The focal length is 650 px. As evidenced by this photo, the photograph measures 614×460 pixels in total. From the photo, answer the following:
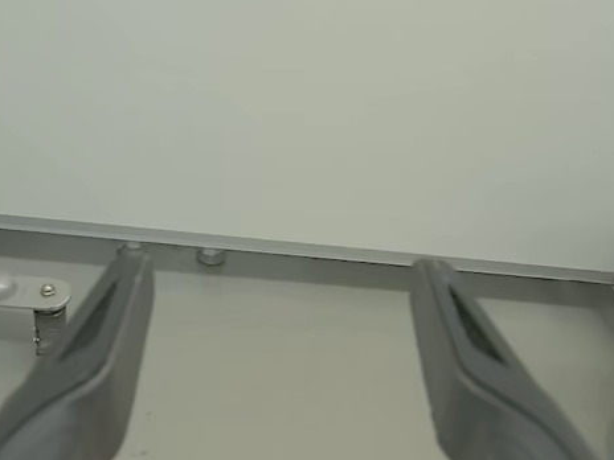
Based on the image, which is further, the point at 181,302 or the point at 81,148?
the point at 181,302

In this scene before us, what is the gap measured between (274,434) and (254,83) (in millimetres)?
350

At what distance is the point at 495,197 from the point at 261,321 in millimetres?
308

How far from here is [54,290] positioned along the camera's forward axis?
0.633 meters

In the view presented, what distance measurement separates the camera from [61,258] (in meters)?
0.767

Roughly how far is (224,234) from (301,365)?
174mm

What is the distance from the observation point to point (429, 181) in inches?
29.23

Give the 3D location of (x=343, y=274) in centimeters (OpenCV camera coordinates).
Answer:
(4.8, 5.9, 86.2)

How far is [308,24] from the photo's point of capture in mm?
623

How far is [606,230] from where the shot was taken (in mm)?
813

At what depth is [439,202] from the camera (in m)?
0.761

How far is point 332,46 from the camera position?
0.639m

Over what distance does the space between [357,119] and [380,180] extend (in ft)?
0.267

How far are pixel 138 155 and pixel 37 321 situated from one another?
7.87 inches

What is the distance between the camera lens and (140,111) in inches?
25.59

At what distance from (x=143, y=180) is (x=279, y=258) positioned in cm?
23.9

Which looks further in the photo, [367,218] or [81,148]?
[367,218]

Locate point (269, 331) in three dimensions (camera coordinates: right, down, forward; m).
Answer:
(-0.044, 0.117, 0.748)

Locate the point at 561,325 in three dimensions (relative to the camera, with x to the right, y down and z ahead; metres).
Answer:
(0.328, 0.124, 0.857)

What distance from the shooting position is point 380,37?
640mm
